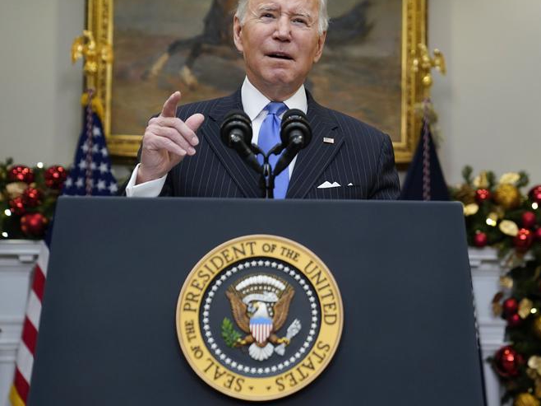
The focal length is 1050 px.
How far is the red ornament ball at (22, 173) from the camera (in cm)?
619.9
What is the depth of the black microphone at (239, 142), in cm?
185.9
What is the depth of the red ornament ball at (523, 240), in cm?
618.8
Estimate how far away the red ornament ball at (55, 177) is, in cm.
622.3
